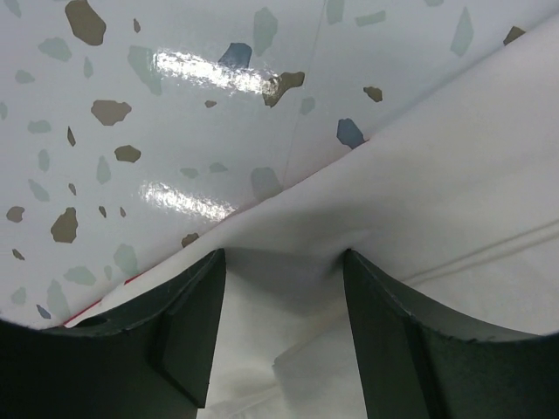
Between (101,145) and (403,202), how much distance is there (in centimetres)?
14.2

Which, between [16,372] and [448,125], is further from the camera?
[448,125]

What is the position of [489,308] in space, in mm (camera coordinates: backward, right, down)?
(-147, 88, 40)

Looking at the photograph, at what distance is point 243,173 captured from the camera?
153 millimetres

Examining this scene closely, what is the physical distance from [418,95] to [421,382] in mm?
103

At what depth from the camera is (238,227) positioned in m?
0.157

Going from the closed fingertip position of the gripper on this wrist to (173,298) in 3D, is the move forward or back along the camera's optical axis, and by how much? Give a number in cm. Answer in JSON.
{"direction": "back", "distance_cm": 6.1}

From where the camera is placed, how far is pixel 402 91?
0.130m

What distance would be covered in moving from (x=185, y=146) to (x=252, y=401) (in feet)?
0.462

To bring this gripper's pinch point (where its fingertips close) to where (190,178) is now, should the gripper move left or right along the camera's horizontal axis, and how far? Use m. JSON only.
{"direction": "left", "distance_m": 0.043}

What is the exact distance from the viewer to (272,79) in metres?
0.139

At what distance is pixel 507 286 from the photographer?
0.468ft

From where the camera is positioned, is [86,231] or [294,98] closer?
[294,98]

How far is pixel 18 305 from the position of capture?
20.9 cm

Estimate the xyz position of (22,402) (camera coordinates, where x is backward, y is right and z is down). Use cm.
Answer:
(-4.0, -3.1, 2.2)

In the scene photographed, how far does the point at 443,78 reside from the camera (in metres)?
0.126

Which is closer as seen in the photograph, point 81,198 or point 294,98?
point 294,98

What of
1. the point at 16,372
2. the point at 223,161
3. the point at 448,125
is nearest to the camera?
the point at 16,372

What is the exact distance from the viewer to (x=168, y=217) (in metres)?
0.168

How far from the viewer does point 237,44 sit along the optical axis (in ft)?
0.451

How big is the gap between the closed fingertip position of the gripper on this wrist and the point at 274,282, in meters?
0.019

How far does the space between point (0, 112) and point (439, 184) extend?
0.211 meters

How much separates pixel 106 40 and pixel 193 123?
0.052 m

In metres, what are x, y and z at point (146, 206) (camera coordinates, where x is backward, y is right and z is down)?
(-0.168, -0.069, -0.004)

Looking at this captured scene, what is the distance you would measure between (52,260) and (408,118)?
19.9 cm

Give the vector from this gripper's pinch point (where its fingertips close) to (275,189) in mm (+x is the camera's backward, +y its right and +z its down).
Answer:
(-2, -3, -29)

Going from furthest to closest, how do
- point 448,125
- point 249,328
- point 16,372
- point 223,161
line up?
point 249,328 > point 223,161 > point 448,125 > point 16,372
